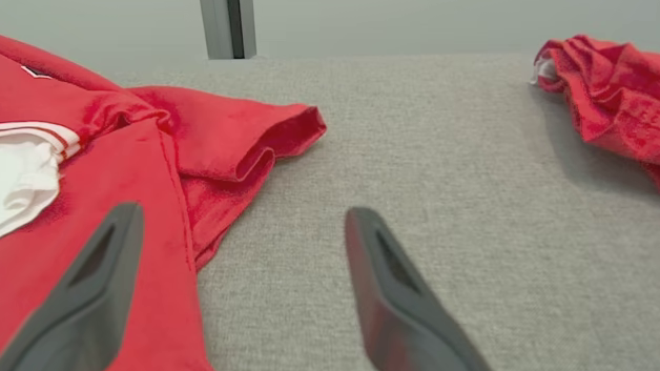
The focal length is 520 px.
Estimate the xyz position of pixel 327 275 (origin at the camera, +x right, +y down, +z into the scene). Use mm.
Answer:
(-1, 36, 211)

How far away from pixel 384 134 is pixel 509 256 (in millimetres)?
109

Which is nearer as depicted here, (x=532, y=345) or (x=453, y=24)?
(x=532, y=345)

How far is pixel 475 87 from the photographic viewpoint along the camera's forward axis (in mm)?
361

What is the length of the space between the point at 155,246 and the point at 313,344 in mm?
74

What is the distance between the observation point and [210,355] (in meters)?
0.180

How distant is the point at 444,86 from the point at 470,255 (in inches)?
6.68

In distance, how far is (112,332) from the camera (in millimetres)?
80

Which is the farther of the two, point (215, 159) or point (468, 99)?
point (468, 99)

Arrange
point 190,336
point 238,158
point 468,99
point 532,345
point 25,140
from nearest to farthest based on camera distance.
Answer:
point 190,336
point 532,345
point 238,158
point 25,140
point 468,99

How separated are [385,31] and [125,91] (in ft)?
1.569

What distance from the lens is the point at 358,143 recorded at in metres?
0.294

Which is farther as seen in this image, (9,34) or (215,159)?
(9,34)

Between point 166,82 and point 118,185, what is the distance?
0.170 metres

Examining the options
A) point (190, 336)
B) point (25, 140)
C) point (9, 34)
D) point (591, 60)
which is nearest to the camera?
point (190, 336)

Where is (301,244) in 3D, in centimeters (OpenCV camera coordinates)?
(-1.3, 2.5, 22.5)

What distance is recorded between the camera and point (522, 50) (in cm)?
73.5

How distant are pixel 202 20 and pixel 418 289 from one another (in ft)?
2.244

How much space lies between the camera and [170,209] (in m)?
0.219

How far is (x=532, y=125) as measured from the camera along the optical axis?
1.031 feet

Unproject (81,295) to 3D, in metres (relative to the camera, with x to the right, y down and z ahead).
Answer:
(-0.039, 0.017, 0.076)

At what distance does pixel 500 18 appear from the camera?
70.9 cm

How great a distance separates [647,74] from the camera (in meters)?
0.250
